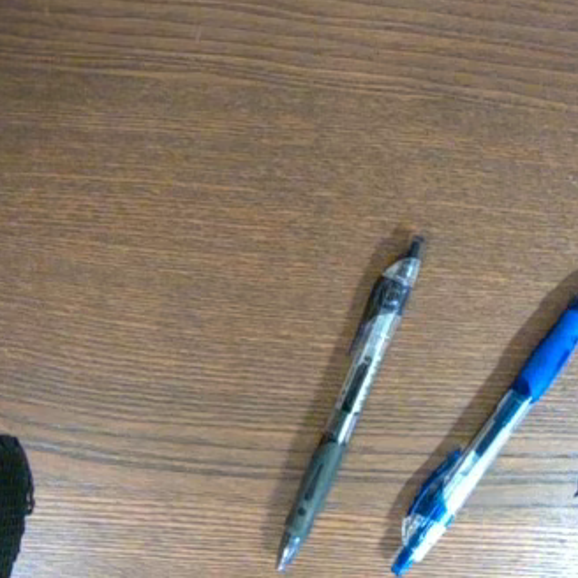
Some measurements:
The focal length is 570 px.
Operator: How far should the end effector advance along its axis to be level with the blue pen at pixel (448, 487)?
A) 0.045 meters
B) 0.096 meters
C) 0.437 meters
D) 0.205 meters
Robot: B
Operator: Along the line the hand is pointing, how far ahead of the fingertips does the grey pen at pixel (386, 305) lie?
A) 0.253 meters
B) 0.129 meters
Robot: B
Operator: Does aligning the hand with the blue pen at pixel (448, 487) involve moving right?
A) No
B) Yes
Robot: B
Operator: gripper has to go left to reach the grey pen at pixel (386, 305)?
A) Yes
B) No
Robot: B
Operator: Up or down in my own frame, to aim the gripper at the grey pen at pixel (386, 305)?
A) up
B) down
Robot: B
